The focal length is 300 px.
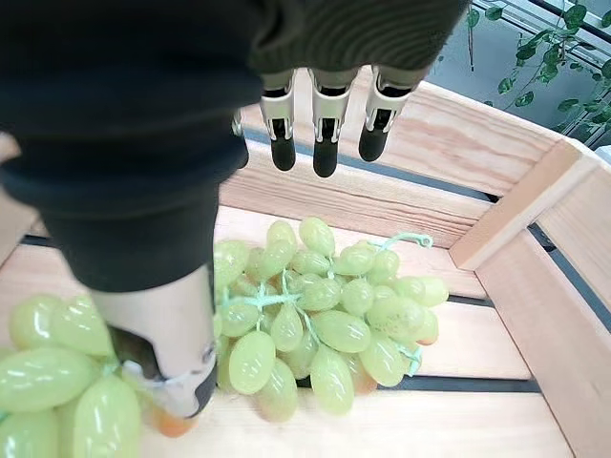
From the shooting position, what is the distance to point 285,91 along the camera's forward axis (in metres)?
0.133

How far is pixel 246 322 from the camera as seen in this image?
169 millimetres

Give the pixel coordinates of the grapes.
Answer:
(318, 319)

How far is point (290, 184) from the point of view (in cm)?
27.0

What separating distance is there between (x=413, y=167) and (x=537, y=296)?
15.9cm

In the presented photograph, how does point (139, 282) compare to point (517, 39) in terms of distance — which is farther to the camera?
point (517, 39)

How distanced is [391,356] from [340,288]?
0.050 metres

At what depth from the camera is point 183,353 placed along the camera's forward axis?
69 mm

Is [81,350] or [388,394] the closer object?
[81,350]

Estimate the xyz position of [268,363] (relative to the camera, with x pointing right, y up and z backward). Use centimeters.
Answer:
(-1.2, -6.4, -16.0)

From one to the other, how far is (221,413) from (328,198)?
0.193 m

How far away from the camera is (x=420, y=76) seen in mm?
96

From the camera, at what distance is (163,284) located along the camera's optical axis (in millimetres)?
58

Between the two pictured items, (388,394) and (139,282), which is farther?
(388,394)

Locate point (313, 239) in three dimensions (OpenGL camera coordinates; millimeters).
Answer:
(17, 3, -231)

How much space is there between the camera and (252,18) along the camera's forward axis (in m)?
0.045

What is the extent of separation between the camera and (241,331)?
0.549 ft

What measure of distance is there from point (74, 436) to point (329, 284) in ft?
0.461
